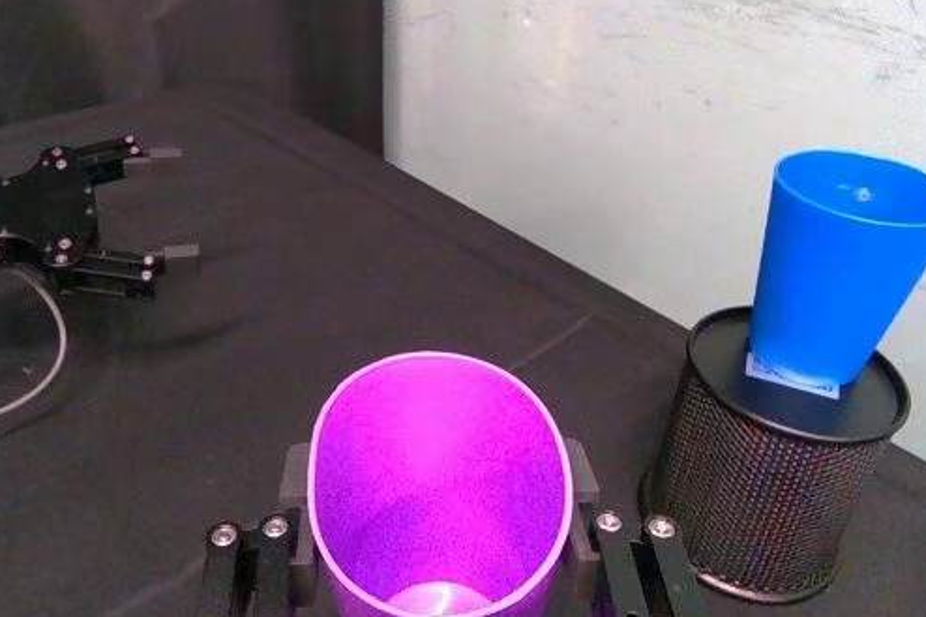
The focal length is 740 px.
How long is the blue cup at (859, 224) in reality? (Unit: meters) Roughly 0.094 m.
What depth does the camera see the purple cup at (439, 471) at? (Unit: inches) Somewhere near 6.7 in.
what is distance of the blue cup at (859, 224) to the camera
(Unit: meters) Depth: 0.253 m.
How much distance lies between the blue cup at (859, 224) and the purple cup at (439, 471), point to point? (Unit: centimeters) Around 18.3 cm, point to point.
